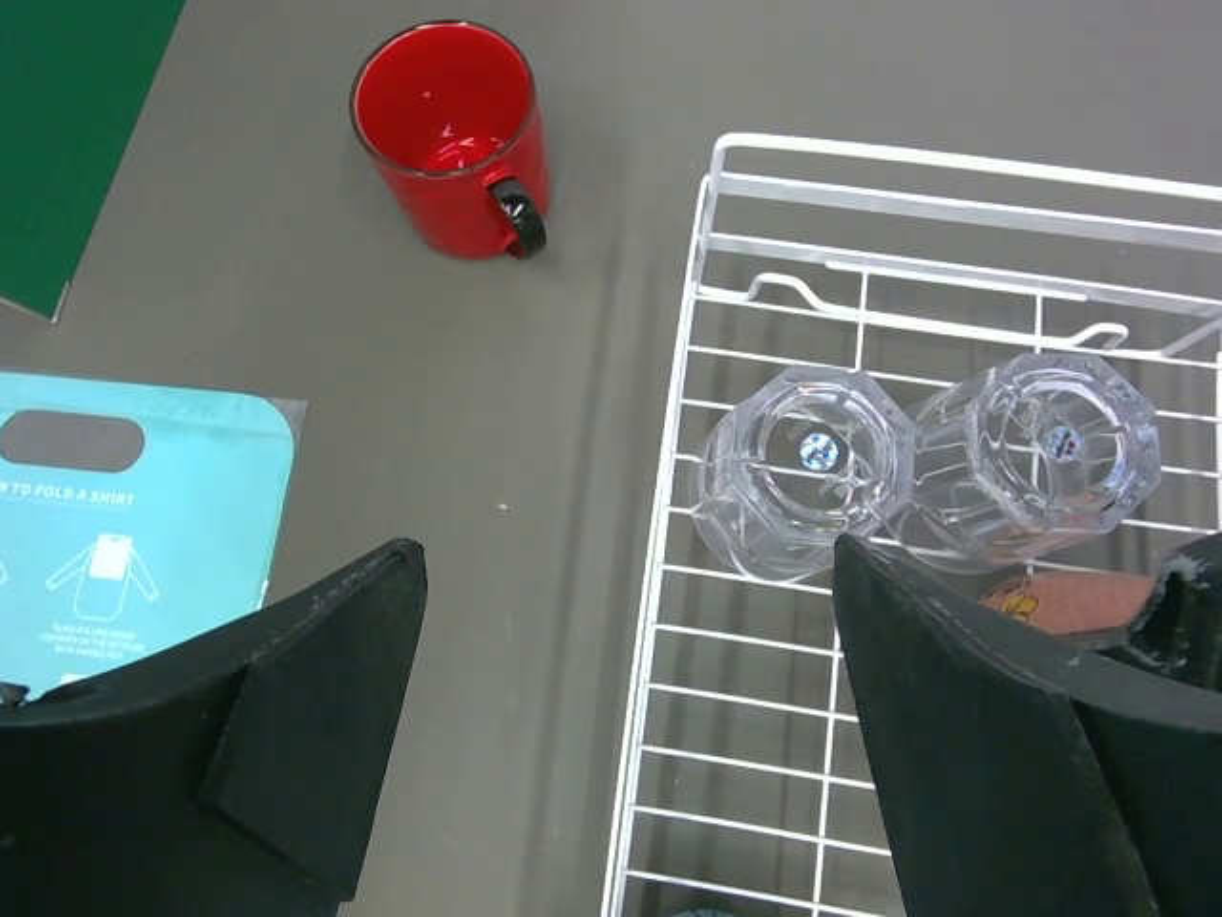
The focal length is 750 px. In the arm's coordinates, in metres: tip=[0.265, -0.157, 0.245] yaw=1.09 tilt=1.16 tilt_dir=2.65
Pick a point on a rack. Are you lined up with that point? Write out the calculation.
Rack: pixel (745, 791)
Going straight down, the gripper lands at: (627, 629)
Gap right in the picture ≈ 0.055 m
Gap up in the picture ≈ -0.075 m
Picture right, in the arm's axes = (cos(yaw), sin(yaw)) = (cos(1.09), sin(1.09)) = (0.462, 0.887)
Picture up, in the arm's axes = (-sin(yaw), cos(yaw)) = (-0.887, 0.462)
Move = gap right × picture right + gap up × picture up = 0.055 × (0.462, 0.887) + (-0.075) × (-0.887, 0.462) = (0.092, 0.014) m
New position = tip + move = (0.265, -0.157) + (0.092, 0.014) = (0.357, -0.143) m
Distance to move = √(0.092² + 0.014²) = 0.093 m
Lined up (within 0.02 m)? 0.093 ≥ 0.02, so no
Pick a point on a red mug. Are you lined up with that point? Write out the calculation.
Red mug: pixel (443, 106)
Going straight down, the gripper lands at: (627, 629)
Gap right in the picture ≈ -0.099 m
Gap up in the picture ≈ 0.273 m
Picture right, in the arm's axes = (cos(yaw), sin(yaw)) = (cos(1.09), sin(1.09)) = (0.462, 0.887)
Picture up, in the arm's axes = (-sin(yaw), cos(yaw)) = (-0.887, 0.462)
Move = gap right × picture right + gap up × picture up = -0.099 × (0.462, 0.887) + 0.273 × (-0.887, 0.462) = (-0.288, 0.038) m
New position = tip + move = (0.265, -0.157) + (-0.288, 0.038) = (-0.023, -0.119) m
Distance to move = √((-0.288)² + 0.038²) = 0.290 m
Lined up (within 0.02 m)? 0.290 ≥ 0.02, so no
